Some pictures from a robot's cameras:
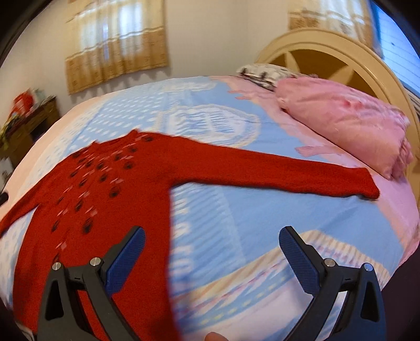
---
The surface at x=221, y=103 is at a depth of 58.2 centimetres.
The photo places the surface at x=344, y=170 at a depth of 23.9 centimetres.
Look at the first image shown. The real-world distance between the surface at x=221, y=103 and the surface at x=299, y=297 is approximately 63.2 centimetres.
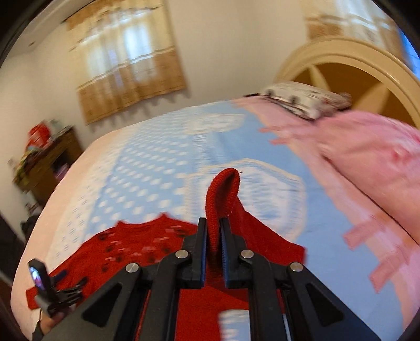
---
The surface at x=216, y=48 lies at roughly 143.4 centimetres from the camera.
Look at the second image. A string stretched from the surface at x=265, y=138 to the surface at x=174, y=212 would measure 44.0 centimetres.
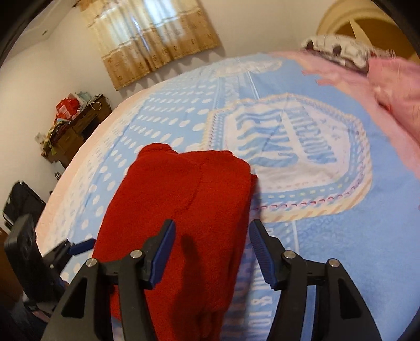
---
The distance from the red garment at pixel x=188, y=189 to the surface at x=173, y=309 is 13.1 centimetres.
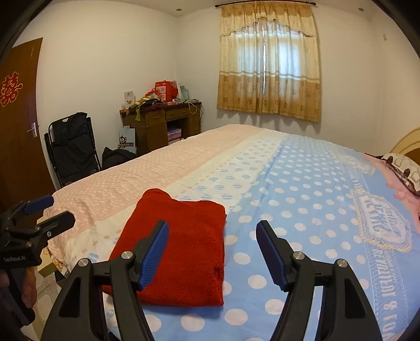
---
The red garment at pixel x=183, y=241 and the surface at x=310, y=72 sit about 225.9 centimetres from each other.
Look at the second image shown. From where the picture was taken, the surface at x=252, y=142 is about 58.9 centimetres away.
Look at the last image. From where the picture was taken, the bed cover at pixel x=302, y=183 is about 49.1 centimetres away.
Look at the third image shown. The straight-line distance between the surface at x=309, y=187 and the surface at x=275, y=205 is 5.1 centimetres.
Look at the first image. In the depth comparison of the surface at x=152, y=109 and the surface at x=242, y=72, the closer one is the surface at x=152, y=109.
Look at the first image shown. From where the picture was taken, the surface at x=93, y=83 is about 140.3 centimetres away.
